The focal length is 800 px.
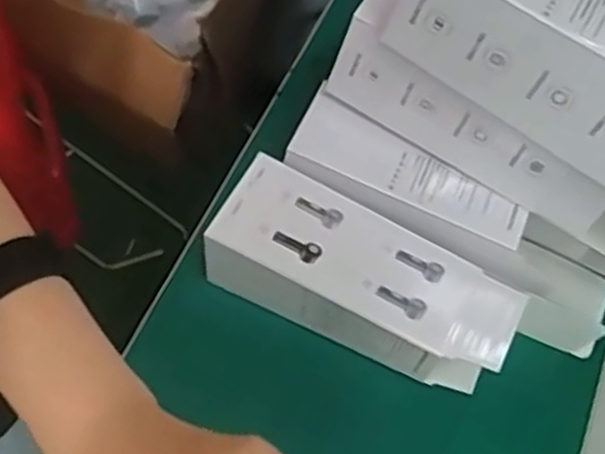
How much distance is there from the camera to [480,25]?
428 mm

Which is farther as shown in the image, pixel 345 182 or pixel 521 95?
pixel 345 182

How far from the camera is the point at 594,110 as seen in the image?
17.12 inches

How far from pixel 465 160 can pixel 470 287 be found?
0.286ft

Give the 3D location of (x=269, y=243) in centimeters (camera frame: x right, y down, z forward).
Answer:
(-2.0, 1.0, 49.3)

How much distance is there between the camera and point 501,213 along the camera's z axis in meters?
0.54

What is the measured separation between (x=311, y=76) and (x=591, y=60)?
253 millimetres

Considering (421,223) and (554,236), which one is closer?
(421,223)

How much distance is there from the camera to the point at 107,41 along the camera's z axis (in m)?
1.21

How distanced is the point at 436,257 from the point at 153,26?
41.15 inches

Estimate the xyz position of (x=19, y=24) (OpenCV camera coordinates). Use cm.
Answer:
(-43.6, -31.3, 122.0)

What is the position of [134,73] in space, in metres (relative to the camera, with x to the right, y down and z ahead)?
(-0.259, -0.238, 1.224)

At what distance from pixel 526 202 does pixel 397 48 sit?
5.47 inches

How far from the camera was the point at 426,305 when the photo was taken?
1.574 feet

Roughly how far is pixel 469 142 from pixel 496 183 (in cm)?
3.5

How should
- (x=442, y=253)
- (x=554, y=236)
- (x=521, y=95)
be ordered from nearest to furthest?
(x=521, y=95)
(x=442, y=253)
(x=554, y=236)

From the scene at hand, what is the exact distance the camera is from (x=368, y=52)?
0.50 meters

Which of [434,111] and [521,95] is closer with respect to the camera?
[521,95]

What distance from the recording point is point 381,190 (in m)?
0.52

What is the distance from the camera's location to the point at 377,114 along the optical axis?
0.53m

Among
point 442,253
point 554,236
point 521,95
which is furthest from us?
point 554,236

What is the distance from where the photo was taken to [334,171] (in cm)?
52.3

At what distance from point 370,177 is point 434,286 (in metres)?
0.09
